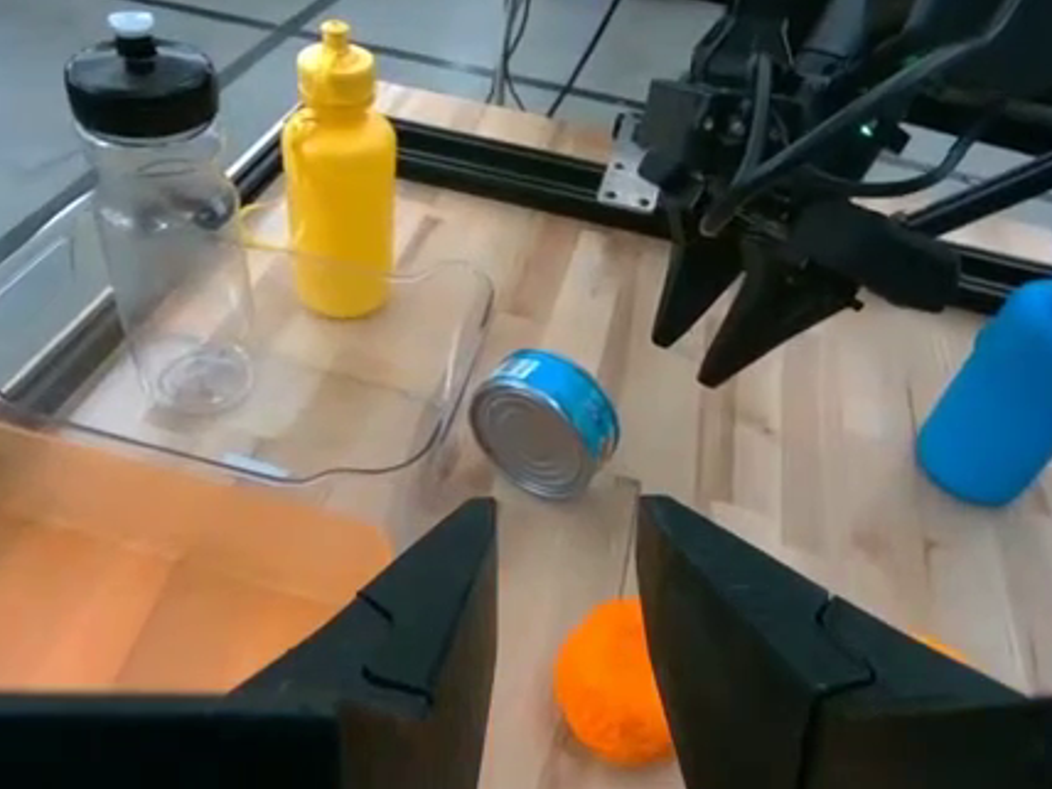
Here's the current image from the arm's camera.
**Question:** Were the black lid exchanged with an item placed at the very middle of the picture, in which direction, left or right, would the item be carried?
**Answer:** left

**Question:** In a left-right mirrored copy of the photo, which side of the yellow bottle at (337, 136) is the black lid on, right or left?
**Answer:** right

